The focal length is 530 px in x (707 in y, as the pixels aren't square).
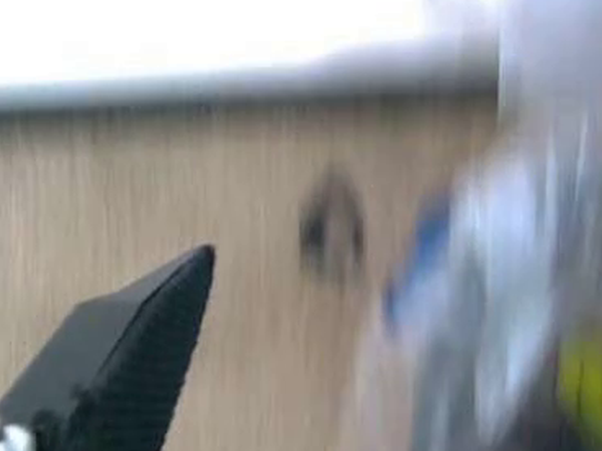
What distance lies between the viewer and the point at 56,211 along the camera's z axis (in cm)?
54.0

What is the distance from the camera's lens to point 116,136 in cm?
55.3

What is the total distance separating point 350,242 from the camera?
1.706 feet

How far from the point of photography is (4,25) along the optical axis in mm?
478

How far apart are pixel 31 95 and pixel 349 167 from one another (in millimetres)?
290

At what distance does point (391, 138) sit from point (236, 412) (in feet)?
0.823

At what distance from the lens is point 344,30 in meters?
0.450

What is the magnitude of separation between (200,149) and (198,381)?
17.2 cm

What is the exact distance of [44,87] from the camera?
0.506 m

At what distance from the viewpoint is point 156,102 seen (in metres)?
0.528

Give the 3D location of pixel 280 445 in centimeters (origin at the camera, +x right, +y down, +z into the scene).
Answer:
(-1.6, 14.6, 47.0)

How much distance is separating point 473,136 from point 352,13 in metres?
0.175

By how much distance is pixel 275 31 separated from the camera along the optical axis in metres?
0.454

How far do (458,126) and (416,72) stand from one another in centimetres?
7.7

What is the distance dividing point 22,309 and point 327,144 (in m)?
0.303

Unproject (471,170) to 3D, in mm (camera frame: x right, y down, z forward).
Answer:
(176, -42, 529)

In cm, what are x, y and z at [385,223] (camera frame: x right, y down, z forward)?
(8.6, -0.1, 52.6)

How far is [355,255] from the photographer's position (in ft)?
1.695
